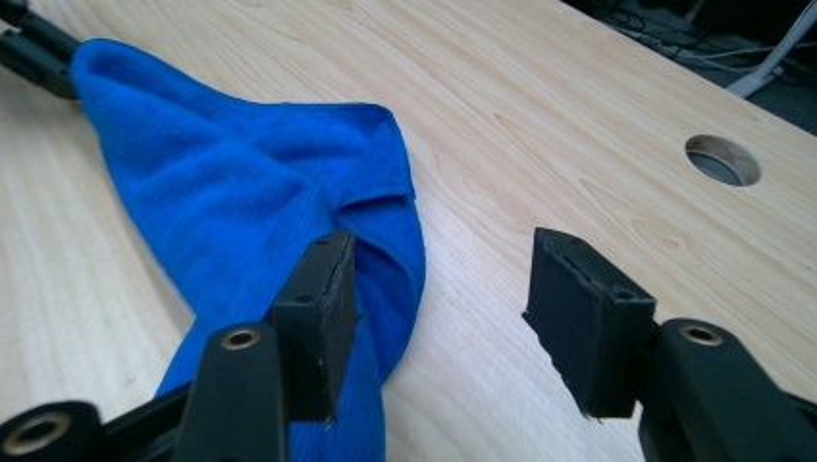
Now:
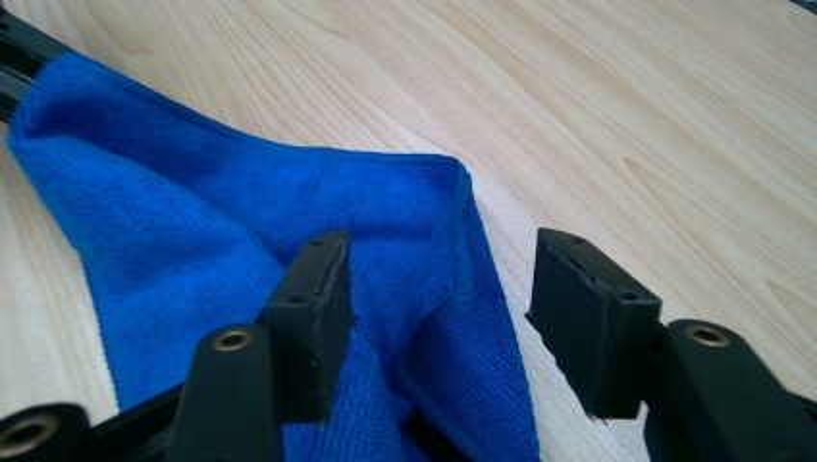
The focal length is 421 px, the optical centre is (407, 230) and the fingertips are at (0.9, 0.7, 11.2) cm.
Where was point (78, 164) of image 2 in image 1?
[120, 90]
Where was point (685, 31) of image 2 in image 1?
[540, 42]
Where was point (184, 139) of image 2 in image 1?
[181, 89]
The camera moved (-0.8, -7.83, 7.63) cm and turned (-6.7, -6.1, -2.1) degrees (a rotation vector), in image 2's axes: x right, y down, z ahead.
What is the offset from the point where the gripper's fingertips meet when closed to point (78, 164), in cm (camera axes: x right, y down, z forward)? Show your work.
In image 1: (120, 90)
Lens distortion: small
Corrected for the turn = (120, 90) rotated by (6.7, 6.1, 2.1) degrees = (176, 34)
Shift in y = 34 − 164 = -130 px
Pixels from centre = 34 − 230 = -196 px
Depth = (focal length × move down − pixels from centre × move ahead) / shift = (421 × (-7.83) − (-196) × 7.63) / (-130) = (-3296.43 − (-1495.48)) / (-130) = -1800.95 / (-130) = 13.9 cm
Right of the camera = (x − centre x) × depth / focal length = (78 − 407) × 13.9 / 421 = -10.9 cm
Down from the camera = (y − centre y) × depth / focal length = (164 − 230) × 13.9 / 421 = -2.2 cm
From the fingertips = (right, down, depth) − fingertips = (-10.9, -2.2, 13.9) − (0.9, 0.7, 11.2) = (-11.8, -2.9, 2.7) cm
Between the fingers? no
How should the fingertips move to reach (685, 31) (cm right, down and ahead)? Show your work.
In image 1: (540, 42)
Lens distortion: small
Corrected for the turn = (540, 42) rotated by (6.7, 6.1, 2.1) degrees = (610, -24)
Shift in x = 610 − 685 = -75 px
Pixels from centre = 610 − 407 = 203 px
Depth = (focal length × move right − pixels from centre × move ahead) / shift = (421 × (-0.8) − 203 × 7.63) / (-75) = (-336.8 − 1548.89) / (-75) = -1885.69 / (-75) = 25.1 cm
Right of the camera ≈ 16.7 cm
Down from the camera ≈ -12.1 cm
From the fingertips = (right, down, depth) − fingertips = (16.7, -12.1, 25.1) − (0.9, 0.7, 11.2) = (15.8, -12.8, 13.9) cm
Between the fingers? no
